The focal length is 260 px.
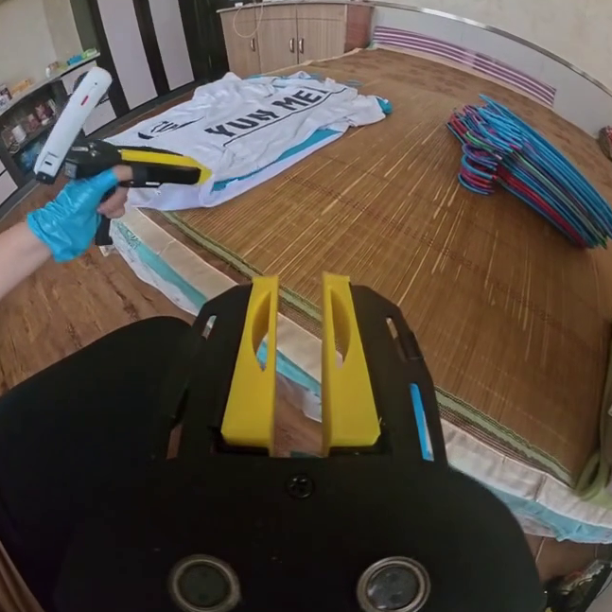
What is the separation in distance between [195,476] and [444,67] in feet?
8.155

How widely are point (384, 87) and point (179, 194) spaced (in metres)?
1.086

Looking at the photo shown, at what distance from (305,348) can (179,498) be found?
0.285 metres

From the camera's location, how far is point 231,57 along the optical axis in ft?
6.370

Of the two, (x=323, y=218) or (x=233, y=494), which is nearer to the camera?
(x=233, y=494)

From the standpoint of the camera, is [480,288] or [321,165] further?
[321,165]

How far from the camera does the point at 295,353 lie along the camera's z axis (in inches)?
12.74

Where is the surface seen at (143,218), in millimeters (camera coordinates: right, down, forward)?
(-339, -176, 468)

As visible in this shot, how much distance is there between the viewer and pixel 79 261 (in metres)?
1.304

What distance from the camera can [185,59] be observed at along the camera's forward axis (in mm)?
2424

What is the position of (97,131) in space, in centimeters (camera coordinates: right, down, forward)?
(-265.6, -214.2, 223.3)

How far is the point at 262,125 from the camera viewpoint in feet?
2.148

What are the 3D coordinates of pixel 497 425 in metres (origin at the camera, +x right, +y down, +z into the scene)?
(0.255, 0.166, 0.285)

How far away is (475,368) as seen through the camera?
1.064ft

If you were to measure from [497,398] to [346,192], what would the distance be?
1.460 feet

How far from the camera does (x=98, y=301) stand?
117.8 cm

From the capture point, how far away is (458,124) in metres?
0.643

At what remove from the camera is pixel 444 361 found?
32.9 centimetres

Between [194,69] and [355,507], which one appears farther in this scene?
[194,69]

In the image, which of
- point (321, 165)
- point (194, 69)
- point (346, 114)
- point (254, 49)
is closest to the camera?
point (321, 165)

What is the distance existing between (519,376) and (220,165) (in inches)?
28.12

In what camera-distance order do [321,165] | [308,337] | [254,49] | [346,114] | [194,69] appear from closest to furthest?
[308,337], [321,165], [346,114], [254,49], [194,69]

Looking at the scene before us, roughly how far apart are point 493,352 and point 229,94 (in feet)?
3.818
